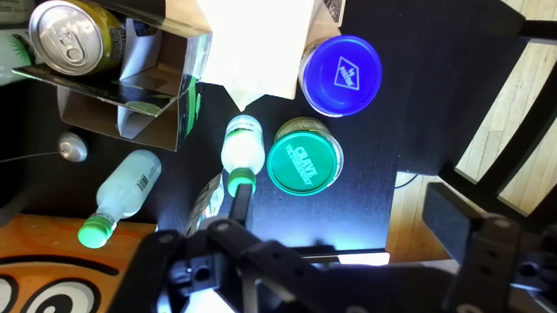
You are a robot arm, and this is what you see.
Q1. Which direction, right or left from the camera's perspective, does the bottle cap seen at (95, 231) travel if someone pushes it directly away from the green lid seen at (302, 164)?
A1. Left

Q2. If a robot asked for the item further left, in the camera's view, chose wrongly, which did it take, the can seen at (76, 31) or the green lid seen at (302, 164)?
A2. The green lid

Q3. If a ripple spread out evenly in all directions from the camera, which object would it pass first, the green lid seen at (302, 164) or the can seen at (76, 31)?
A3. The can

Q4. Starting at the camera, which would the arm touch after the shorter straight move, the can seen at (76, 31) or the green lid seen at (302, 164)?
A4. The can

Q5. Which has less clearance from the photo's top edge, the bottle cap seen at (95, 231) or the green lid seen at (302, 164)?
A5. The green lid

